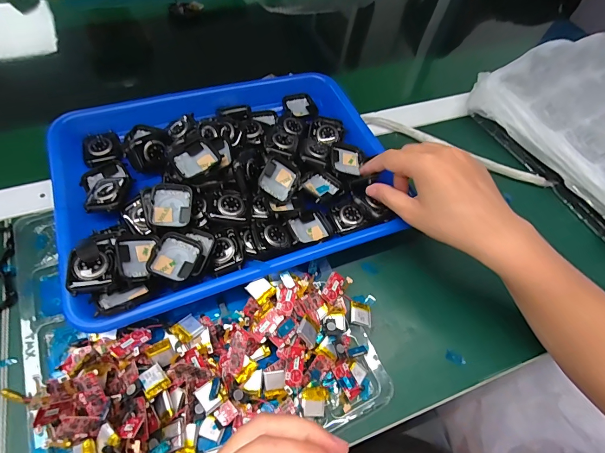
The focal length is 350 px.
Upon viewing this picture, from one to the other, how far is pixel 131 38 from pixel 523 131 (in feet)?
3.284

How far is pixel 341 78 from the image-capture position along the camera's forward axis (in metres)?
1.865

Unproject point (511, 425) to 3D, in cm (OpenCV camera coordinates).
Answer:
(32.7, 31.2, 55.8)

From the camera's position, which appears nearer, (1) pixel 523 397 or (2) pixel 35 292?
(2) pixel 35 292

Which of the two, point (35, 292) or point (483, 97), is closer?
point (35, 292)

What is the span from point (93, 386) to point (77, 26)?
3.335 feet

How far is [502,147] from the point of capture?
454mm

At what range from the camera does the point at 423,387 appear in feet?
0.998

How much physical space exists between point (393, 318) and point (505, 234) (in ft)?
0.393

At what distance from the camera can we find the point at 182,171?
32.5cm

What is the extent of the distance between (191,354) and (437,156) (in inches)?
9.83

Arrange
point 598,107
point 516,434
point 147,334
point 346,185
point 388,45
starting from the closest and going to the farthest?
point 147,334, point 346,185, point 598,107, point 516,434, point 388,45

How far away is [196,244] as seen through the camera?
301 millimetres

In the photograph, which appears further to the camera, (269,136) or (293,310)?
(269,136)

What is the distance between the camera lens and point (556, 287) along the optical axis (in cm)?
26.1

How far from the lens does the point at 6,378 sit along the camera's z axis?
0.266 meters

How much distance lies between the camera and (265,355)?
288 mm

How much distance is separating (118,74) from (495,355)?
110.6cm

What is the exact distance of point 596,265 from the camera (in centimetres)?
39.4

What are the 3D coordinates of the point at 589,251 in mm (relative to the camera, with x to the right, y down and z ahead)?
(317, 28, 398)

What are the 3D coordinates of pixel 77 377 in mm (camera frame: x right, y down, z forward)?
(-153, 103, 231)

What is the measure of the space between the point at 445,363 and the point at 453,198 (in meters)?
0.148

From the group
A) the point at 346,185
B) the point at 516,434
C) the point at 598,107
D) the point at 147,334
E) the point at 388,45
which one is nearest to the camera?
the point at 147,334
